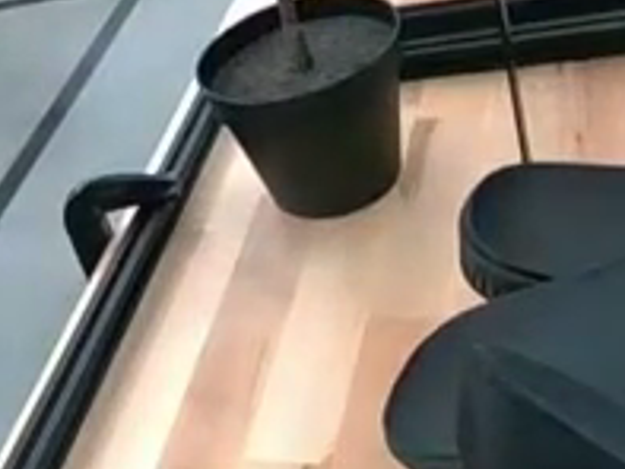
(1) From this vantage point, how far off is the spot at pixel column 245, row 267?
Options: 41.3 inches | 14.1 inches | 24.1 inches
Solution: 24.1 inches
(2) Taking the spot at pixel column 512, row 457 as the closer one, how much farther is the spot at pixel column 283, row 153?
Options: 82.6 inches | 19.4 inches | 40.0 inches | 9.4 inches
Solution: 19.4 inches
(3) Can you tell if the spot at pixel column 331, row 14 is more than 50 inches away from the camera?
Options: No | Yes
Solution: No
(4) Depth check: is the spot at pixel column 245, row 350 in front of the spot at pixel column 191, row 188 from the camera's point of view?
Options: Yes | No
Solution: Yes
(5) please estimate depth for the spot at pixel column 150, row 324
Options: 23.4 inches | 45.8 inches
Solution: 23.4 inches
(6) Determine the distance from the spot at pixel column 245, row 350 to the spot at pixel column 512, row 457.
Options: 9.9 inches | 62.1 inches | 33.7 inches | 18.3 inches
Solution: 18.3 inches
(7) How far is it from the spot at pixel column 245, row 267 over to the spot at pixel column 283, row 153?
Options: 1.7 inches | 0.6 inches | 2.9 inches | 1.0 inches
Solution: 2.9 inches
